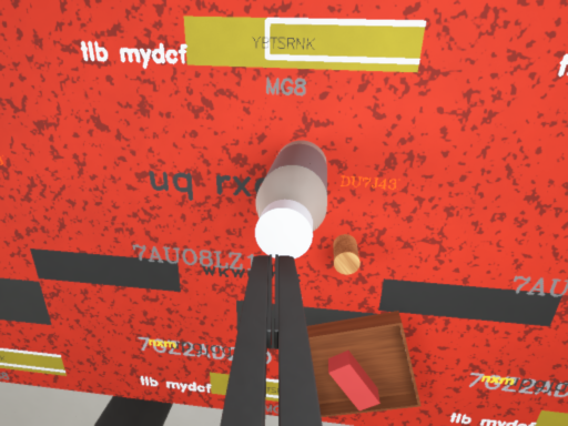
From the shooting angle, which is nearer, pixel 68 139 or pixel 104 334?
pixel 68 139

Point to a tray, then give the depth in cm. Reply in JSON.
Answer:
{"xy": [372, 357], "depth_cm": 38.0}

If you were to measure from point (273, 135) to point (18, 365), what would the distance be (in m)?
0.450

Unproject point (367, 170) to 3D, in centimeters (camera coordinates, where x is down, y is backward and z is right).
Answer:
(-3.7, -30.5, 7.2)

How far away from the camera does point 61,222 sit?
14.21 inches

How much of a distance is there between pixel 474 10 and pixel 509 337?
0.303 meters

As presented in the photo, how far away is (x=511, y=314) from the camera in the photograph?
34.4 centimetres

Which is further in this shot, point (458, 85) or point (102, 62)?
point (102, 62)

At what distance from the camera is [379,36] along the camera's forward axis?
10.40 inches

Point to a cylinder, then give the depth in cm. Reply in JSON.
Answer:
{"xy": [345, 254], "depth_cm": 30.0}

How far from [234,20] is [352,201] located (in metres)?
0.176

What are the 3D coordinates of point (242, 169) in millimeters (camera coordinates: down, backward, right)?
(-39, -317, -37)

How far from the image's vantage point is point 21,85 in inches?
12.21

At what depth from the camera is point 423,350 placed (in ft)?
1.221

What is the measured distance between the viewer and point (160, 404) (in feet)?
1.750

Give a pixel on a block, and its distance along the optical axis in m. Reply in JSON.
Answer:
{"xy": [353, 381], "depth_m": 0.370}

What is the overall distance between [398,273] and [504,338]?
0.132 m

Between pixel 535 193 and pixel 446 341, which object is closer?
pixel 535 193

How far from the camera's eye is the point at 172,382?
434 millimetres

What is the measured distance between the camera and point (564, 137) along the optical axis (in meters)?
0.277

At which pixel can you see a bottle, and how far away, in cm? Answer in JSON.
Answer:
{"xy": [292, 200], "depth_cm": 19.5}
